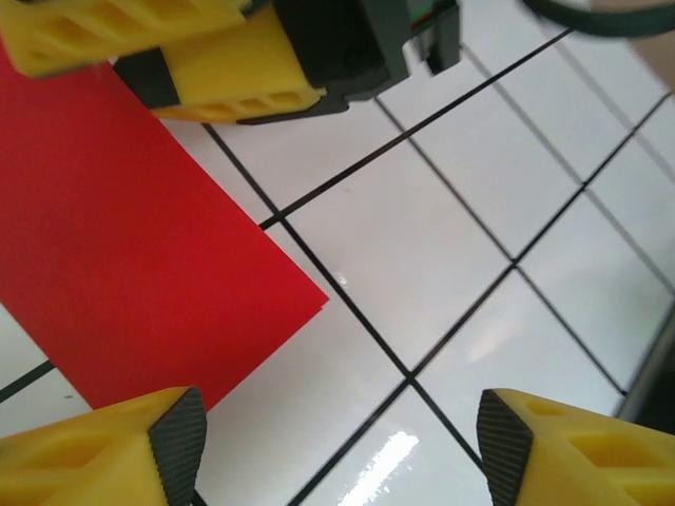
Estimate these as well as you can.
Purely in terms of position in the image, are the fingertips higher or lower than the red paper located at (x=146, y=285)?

lower

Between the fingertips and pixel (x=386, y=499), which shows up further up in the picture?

the fingertips

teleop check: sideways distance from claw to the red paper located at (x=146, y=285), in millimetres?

80 millimetres left

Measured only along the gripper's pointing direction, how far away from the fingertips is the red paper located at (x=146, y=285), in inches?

approx. 3.1 inches

